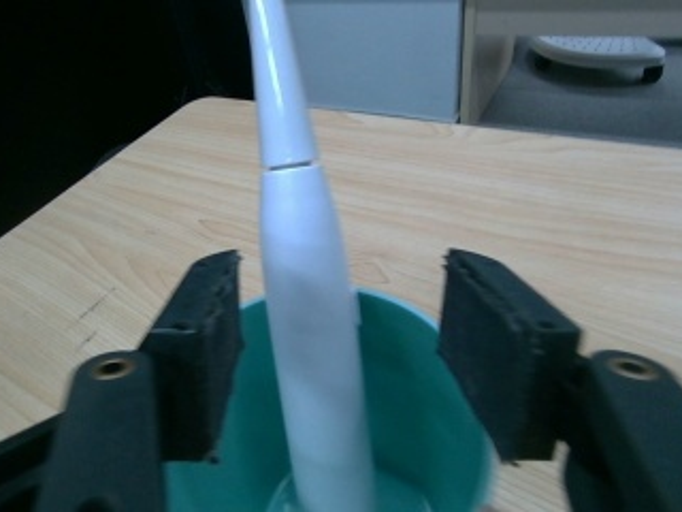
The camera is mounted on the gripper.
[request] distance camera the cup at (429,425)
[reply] 6.7 inches.
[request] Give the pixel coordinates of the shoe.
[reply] This photo doesn't show any shoe.
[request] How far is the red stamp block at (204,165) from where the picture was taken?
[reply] I can't spot any red stamp block.
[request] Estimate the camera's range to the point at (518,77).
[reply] 68.7 inches.
